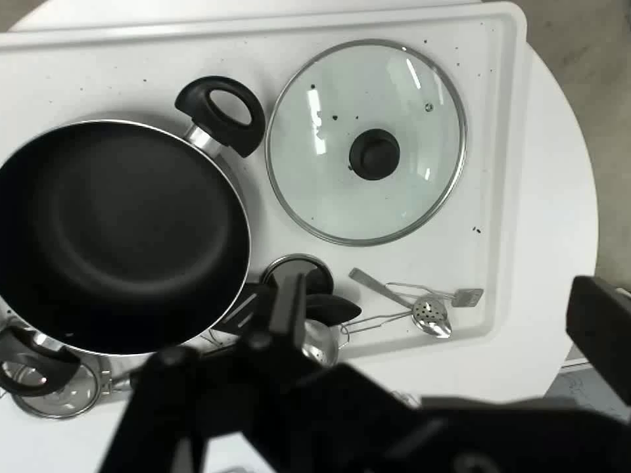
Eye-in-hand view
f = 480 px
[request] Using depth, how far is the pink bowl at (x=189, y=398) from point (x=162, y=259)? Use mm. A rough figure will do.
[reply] Pink bowl not visible
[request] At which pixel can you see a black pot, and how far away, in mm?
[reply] (x=114, y=237), 584 mm
